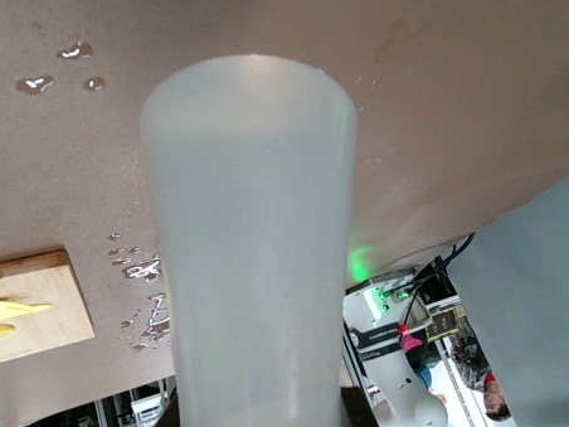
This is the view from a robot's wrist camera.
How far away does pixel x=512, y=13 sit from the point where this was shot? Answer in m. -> Roughly 0.347m
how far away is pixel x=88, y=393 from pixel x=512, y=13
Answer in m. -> Roughly 1.493m
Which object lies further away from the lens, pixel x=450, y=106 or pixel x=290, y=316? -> Pixel x=450, y=106
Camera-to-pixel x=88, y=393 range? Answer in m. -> Roughly 1.447m
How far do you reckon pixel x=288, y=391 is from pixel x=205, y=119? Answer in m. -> Roughly 0.066m
